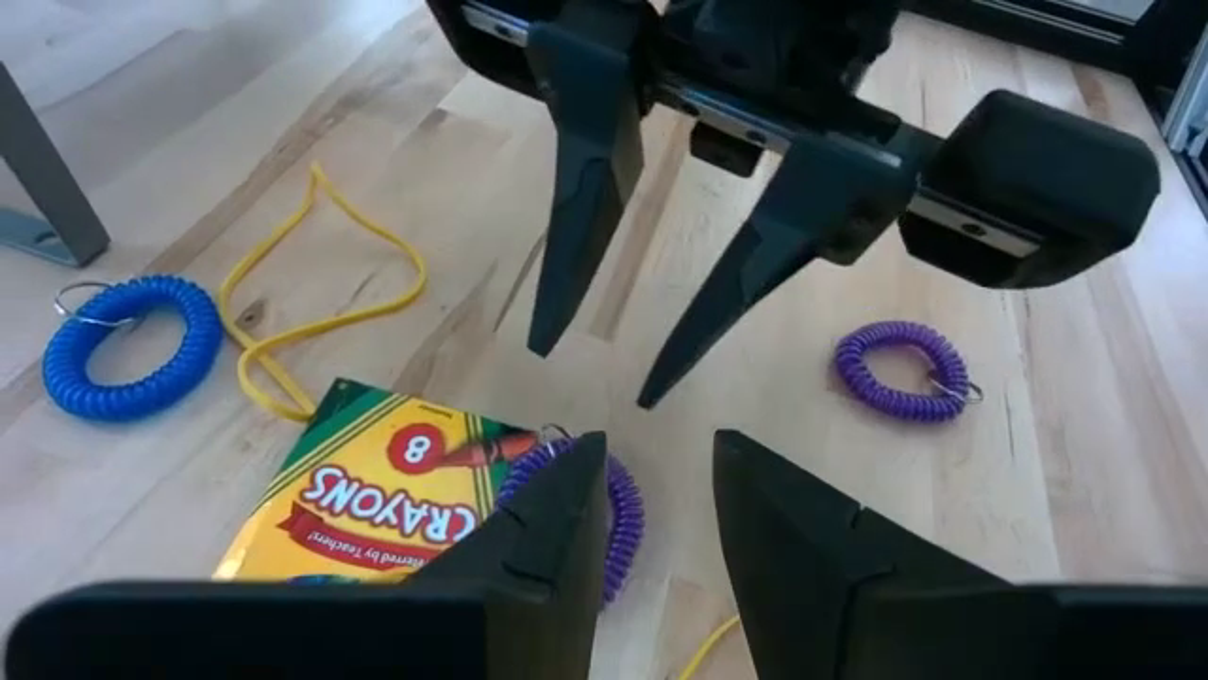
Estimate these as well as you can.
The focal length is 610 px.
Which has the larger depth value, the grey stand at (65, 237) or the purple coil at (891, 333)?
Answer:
purple coil
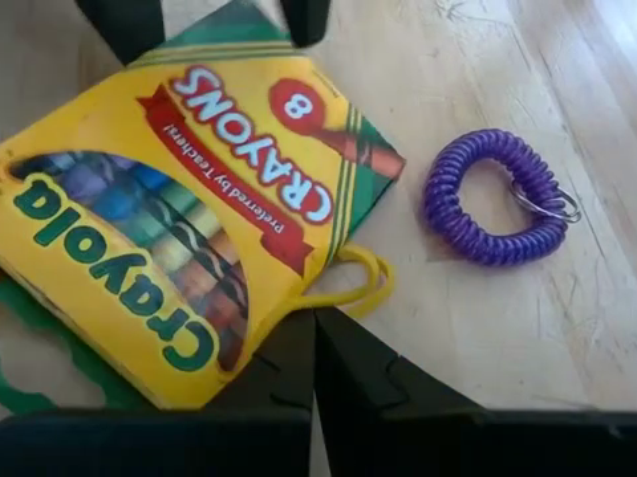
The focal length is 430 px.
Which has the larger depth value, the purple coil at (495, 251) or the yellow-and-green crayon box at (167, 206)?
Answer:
purple coil
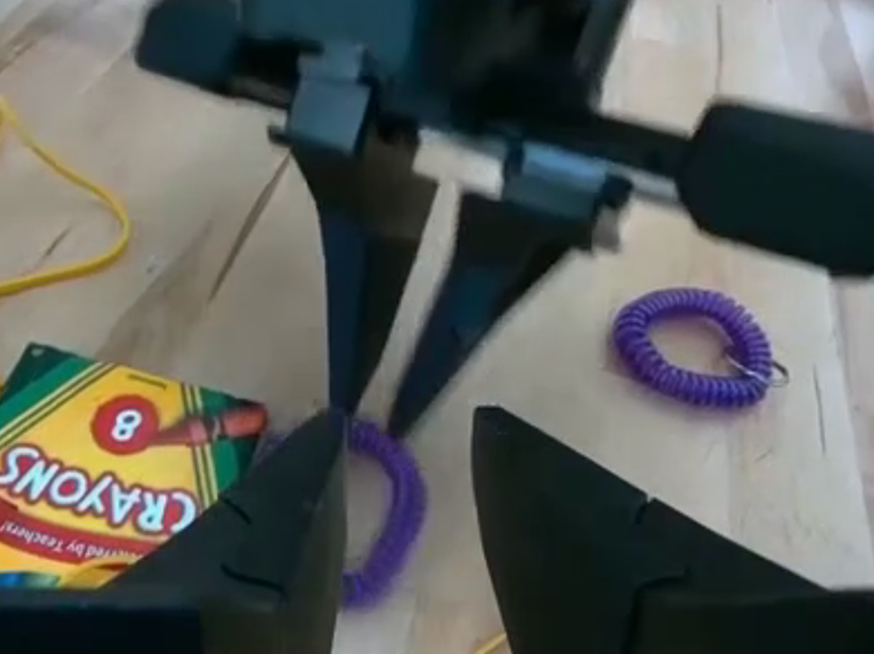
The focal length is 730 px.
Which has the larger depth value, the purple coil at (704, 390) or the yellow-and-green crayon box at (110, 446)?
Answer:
purple coil
